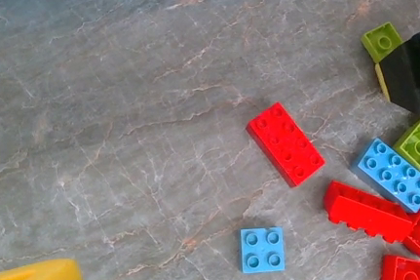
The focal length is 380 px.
the small light blue lego seen at x=263, y=248 camera distance = 287 millimetres.
the small light blue lego seen at x=263, y=248 - width = 32 millimetres.
